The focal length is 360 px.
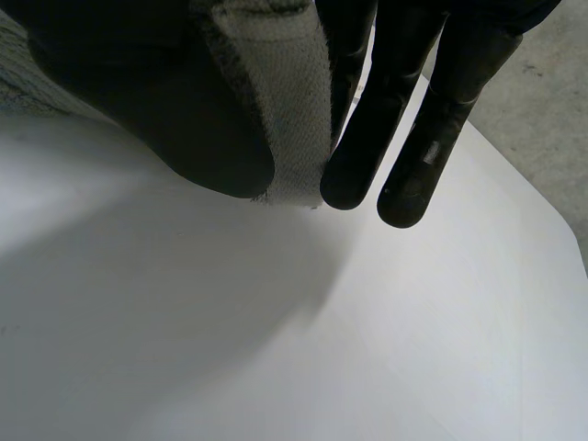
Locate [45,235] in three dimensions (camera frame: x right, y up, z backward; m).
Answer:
(-0.077, -0.006, -0.112)

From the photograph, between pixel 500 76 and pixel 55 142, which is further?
pixel 500 76

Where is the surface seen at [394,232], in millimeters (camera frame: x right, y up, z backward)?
(65, -10, -226)

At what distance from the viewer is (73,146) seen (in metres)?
0.132

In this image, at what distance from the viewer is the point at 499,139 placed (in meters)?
0.581

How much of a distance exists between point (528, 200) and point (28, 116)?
1.874ft

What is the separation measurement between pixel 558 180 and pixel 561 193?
23mm

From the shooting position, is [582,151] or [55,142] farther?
[582,151]

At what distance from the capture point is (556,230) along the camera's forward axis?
0.507m

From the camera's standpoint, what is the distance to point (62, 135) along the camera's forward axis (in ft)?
0.433

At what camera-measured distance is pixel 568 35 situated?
0.491m

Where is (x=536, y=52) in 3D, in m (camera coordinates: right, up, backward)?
(0.352, 0.237, -0.515)

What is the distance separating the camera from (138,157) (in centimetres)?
14.6

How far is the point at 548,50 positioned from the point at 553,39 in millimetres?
13

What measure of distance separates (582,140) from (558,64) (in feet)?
0.383

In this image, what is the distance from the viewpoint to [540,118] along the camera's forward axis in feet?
1.783

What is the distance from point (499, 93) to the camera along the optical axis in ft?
1.824

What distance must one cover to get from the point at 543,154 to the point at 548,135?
3.0cm

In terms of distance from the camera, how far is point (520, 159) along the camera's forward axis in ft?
1.897

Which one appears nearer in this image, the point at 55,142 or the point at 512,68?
the point at 55,142

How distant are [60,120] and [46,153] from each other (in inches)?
0.61
